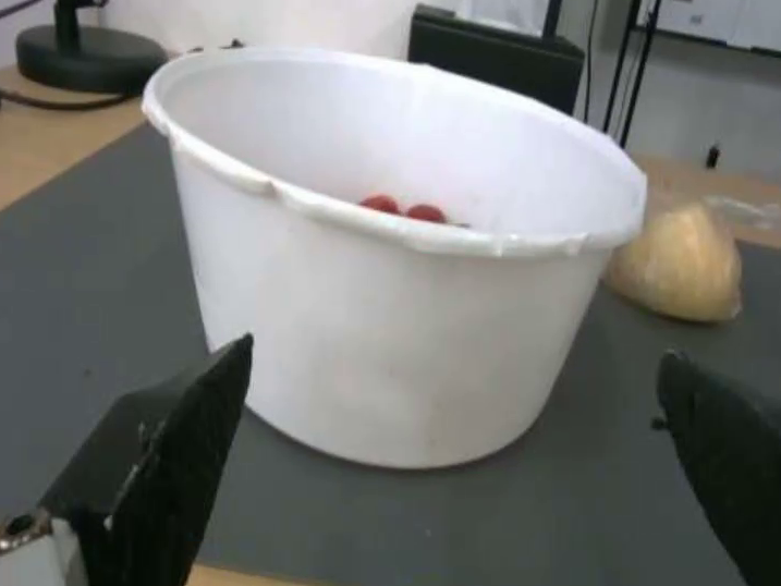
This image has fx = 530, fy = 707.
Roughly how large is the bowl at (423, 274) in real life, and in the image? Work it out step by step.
Real span ≈ 16.7 cm
Opposite edges: (180, 199), (580, 323)
Apparent span = √((580 − 180)² + (323 − 199)²) = 419 px
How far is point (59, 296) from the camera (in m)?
0.278
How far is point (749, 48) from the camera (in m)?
2.451
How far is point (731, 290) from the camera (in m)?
0.361
